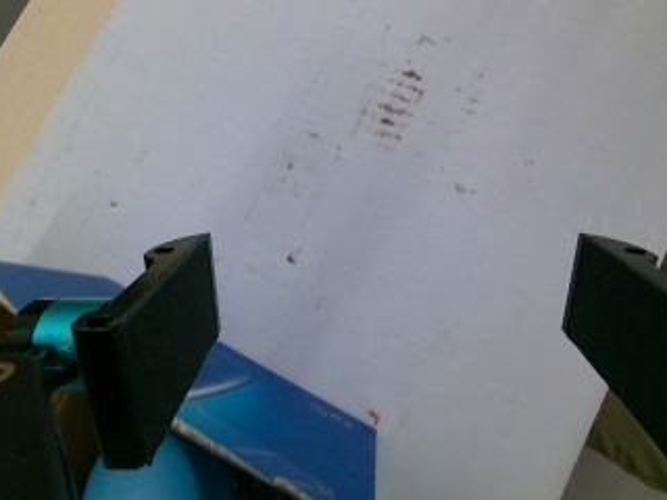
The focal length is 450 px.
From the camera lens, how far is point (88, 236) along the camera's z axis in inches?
14.90

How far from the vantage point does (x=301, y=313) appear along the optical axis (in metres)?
0.356

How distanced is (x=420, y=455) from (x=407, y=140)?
0.244 meters

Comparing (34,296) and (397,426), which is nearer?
(34,296)

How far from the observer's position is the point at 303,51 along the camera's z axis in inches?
15.05

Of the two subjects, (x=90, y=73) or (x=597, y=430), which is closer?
(x=90, y=73)

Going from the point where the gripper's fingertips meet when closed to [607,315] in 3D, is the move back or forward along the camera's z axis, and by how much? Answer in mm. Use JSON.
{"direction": "back", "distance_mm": 21}

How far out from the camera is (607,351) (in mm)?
92

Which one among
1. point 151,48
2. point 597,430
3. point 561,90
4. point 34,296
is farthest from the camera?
point 597,430

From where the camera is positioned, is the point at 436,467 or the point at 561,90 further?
the point at 561,90

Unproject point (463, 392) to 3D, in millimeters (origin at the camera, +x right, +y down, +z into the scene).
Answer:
(99, 108, 337)

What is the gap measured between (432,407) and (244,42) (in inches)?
13.21

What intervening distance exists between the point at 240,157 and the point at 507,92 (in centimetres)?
22.4

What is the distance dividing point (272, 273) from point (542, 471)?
0.252 meters

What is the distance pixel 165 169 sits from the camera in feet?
1.247

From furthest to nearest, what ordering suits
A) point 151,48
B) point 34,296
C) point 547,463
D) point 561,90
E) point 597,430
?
1. point 597,430
2. point 151,48
3. point 561,90
4. point 547,463
5. point 34,296

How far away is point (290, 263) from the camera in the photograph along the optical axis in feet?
1.184

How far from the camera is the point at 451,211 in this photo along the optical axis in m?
0.354

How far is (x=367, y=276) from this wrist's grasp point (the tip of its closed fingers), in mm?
242

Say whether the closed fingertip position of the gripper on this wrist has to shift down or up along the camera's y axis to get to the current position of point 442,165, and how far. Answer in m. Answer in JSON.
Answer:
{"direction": "up", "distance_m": 0.075}

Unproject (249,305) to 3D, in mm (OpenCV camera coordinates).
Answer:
(-66, 44, 360)

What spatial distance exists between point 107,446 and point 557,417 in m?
0.338

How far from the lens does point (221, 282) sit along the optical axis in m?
0.364

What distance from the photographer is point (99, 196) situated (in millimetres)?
382

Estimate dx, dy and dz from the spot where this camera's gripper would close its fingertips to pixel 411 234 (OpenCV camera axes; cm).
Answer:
(4.8, -2.0, 24.2)

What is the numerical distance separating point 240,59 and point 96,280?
0.213 metres

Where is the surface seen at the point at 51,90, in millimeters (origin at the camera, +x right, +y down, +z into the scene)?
(-245, -139, 402)
